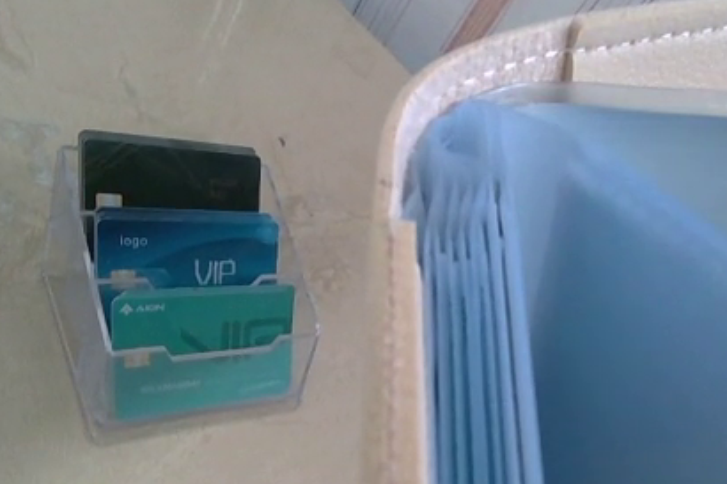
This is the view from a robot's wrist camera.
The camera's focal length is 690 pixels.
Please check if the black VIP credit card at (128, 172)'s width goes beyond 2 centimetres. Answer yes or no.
yes
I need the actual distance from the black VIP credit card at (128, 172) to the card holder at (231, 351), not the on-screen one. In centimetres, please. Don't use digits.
nine centimetres
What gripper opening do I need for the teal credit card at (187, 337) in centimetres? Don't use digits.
six centimetres
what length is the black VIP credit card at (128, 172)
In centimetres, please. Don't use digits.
eight centimetres
